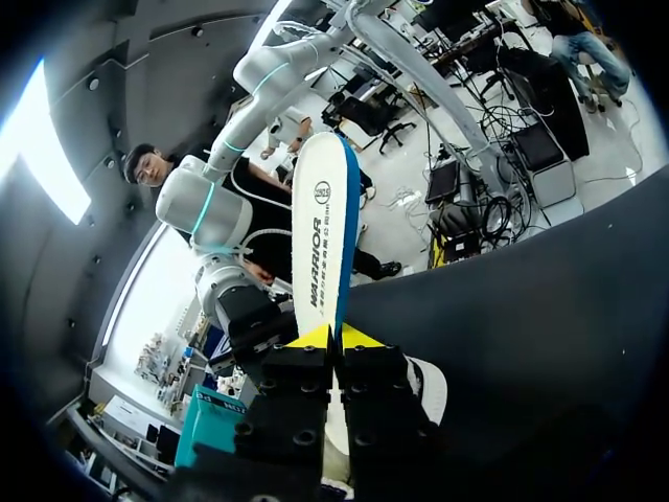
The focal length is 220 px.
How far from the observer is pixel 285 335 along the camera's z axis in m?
0.211

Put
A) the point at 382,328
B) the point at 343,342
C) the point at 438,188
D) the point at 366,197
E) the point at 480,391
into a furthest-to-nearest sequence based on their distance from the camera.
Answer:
the point at 366,197
the point at 438,188
the point at 382,328
the point at 480,391
the point at 343,342

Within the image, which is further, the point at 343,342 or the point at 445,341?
the point at 445,341

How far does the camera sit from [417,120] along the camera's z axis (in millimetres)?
2635

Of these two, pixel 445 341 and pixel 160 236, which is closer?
pixel 445 341

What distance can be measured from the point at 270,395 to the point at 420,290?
9.87 inches

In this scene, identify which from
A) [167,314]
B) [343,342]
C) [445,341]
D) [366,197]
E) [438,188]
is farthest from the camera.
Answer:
[167,314]

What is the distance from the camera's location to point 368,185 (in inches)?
98.63

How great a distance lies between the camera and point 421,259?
53.34 inches

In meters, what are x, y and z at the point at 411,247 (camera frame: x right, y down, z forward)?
(0.528, 0.009, 1.501)

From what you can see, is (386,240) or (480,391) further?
(386,240)

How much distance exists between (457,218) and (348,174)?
3.407 ft

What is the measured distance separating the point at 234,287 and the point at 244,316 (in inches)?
2.84

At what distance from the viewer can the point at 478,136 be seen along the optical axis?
717mm

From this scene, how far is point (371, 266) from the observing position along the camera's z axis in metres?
1.487

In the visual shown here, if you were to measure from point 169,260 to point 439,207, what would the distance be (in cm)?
428.3

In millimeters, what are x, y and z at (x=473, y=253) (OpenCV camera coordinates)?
(662, 37, 928)

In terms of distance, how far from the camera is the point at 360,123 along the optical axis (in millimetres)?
2651

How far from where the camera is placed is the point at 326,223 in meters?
0.112

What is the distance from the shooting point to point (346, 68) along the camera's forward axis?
352.4 cm

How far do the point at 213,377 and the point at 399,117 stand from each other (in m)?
5.595

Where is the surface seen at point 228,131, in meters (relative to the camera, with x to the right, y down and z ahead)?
(-0.279, -0.297, 0.467)

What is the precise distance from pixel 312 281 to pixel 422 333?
0.581 feet
